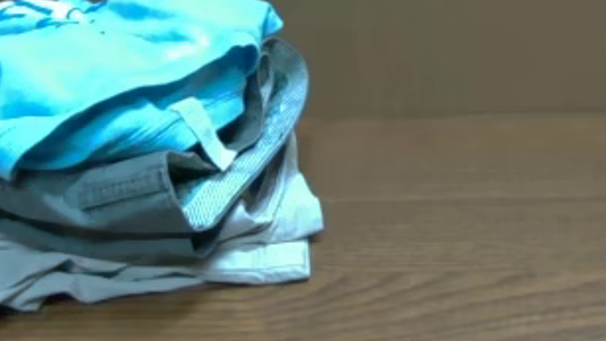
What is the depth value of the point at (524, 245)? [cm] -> 41.4
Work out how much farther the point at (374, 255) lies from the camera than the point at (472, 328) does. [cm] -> 6.8
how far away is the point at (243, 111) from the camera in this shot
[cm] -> 42.6
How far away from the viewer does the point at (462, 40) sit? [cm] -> 57.4
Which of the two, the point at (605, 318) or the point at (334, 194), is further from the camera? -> point at (334, 194)
